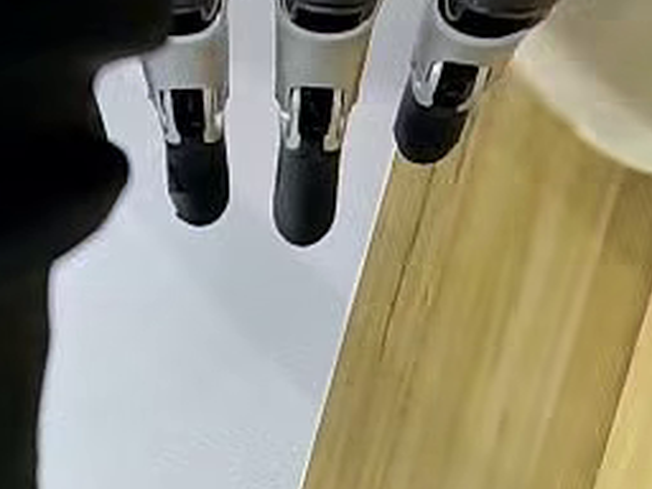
Q: Which is at a greater distance from the camera, the surface at (197, 143) or the surface at (148, 34)? Reply in plain English.
A: Of the pair the surface at (197, 143) and the surface at (148, 34), the one farther out is the surface at (197, 143).
Q: Depth comparison between the surface at (301, 222) and the surface at (36, 238): which is farther? Reply in plain English.
A: Between the surface at (36, 238) and the surface at (301, 222), the one that lies farther from the camera is the surface at (301, 222).
Q: The surface at (635, 6) is further than the surface at (75, 227) by how much, in centimeters? Reply in plain English.
A: The front-to-back separation from the surface at (75, 227) back to the surface at (635, 6) is 9.9 centimeters.
